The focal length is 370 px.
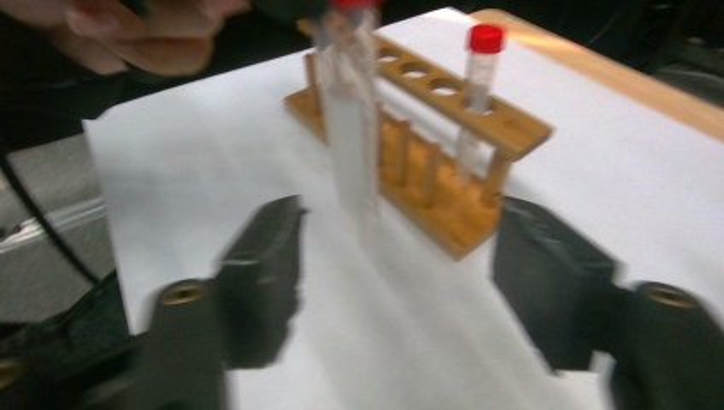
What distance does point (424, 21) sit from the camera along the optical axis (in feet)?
1.727

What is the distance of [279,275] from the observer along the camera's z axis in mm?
76

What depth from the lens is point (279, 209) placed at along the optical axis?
9.5cm

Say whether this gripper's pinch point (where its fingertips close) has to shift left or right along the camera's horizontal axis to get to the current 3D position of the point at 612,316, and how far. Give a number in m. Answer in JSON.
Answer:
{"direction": "right", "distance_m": 0.037}

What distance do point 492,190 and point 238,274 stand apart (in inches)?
8.97

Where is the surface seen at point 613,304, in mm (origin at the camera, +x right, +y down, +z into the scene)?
(46, 18, 67)

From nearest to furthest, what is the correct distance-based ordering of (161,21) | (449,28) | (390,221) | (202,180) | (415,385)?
(161,21) < (415,385) < (390,221) < (202,180) < (449,28)

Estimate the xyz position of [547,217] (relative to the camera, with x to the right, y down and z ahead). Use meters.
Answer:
(0.044, 0.003, 0.087)

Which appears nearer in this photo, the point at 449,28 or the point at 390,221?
the point at 390,221

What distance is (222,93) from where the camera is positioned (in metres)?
0.416

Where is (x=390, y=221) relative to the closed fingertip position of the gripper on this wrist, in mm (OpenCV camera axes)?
(14, 6, 178)

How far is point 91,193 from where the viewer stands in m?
1.180

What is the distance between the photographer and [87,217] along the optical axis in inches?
43.90

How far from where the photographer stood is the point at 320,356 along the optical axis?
0.222 meters

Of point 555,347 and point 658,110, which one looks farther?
point 658,110

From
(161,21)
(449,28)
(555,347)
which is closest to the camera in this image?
(555,347)

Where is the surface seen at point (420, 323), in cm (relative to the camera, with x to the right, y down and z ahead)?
(3.8, 7.5, 23.4)

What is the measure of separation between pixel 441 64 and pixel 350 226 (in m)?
0.268

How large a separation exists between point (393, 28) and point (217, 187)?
346mm

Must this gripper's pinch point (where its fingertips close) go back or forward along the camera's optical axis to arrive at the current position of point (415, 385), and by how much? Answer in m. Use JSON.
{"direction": "forward", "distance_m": 0.098}

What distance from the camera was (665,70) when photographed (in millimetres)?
1563

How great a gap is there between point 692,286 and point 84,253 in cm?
127.0

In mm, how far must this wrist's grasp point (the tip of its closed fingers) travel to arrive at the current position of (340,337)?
141

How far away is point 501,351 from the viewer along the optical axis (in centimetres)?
22.2

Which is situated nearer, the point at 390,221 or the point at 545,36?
the point at 390,221

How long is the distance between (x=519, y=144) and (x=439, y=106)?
6.0cm

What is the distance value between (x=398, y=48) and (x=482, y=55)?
0.095 m
